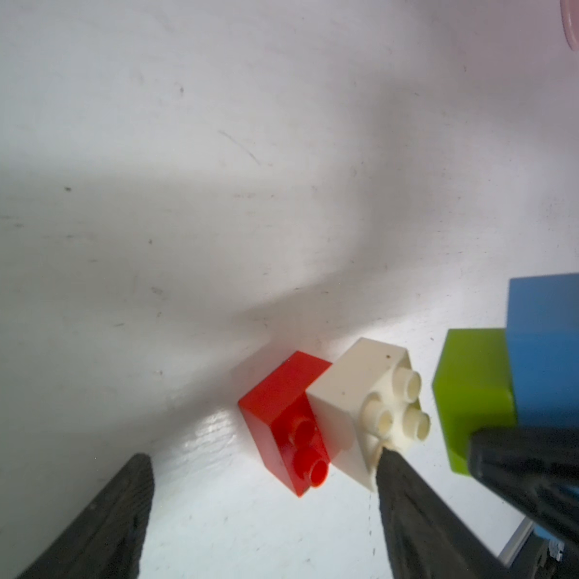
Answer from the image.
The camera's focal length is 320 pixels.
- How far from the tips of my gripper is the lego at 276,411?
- 1.5 cm
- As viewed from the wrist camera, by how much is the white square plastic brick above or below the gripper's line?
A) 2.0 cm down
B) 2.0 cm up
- B
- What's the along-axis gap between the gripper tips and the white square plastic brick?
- 0.7 cm
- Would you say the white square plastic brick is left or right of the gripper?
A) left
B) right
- B
